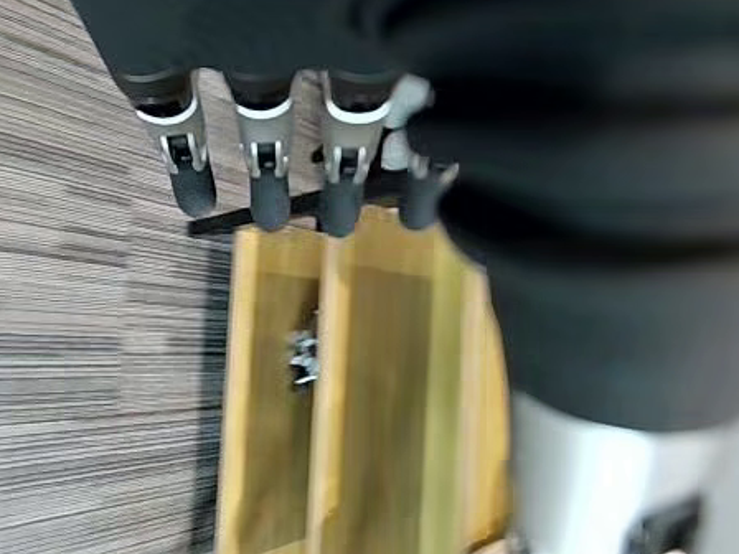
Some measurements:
Is point 365,300 nearer the camera than point 536,483, or is it the reverse?
Point 536,483.
Along the viewing direction, how far away is point 112,472? Measure in cm.
62.5 cm.
quick q: point 211,384 farther from cam than point 395,533?
Yes.
Checking: how far is point 619,516 from my camera right now? Measure in cm.
9.0 cm.
What's the depth to point 324,403? Measure in cm.
55.2 cm.
Any idea how far point 112,472 is from point 324,403? Measure in cm.
30.7 cm.
Please estimate how far point 536,483 lies from point 365,300. Measure in cm.
48.9 cm.
